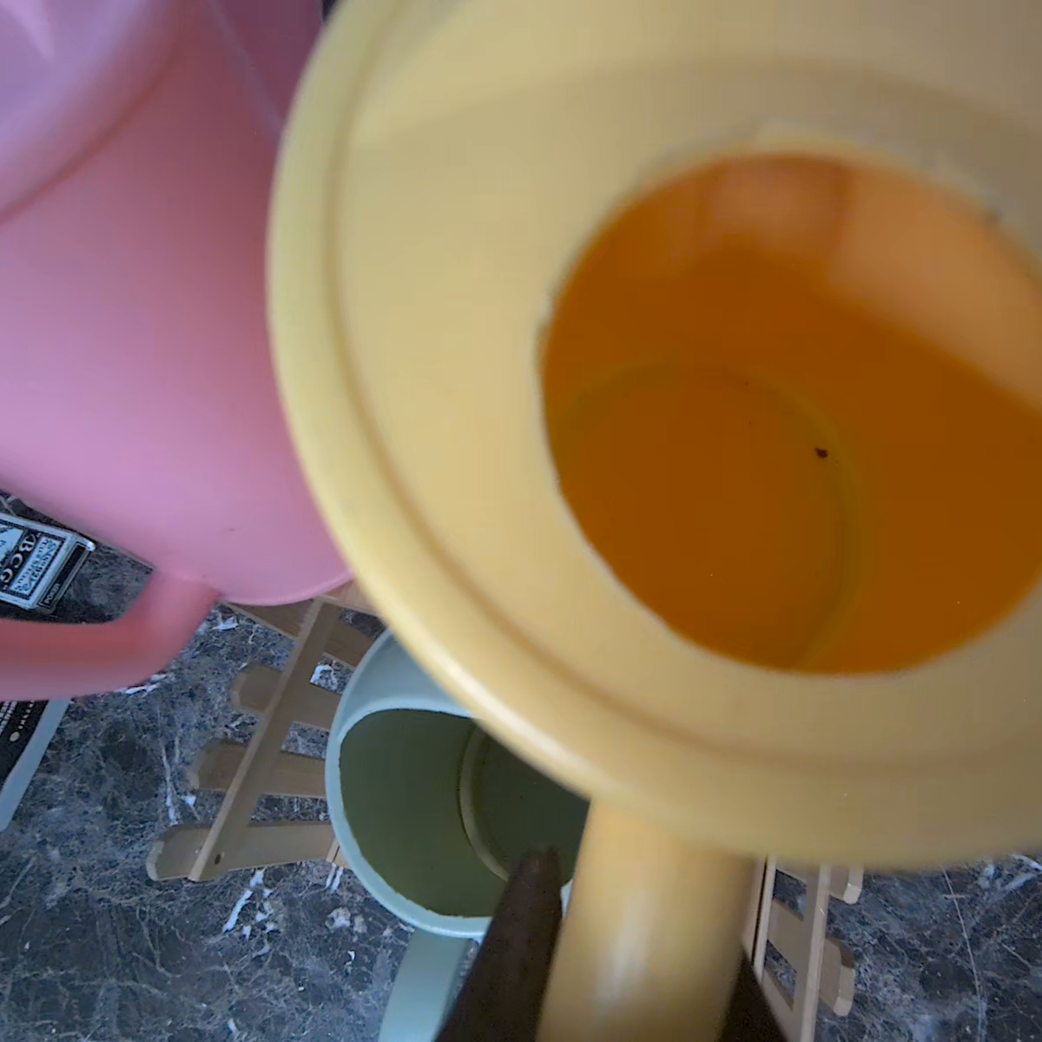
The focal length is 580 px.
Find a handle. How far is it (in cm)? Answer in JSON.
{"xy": [660, 895], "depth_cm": 5.8}
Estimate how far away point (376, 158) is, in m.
0.050
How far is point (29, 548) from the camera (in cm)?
50.4
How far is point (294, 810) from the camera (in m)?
0.422
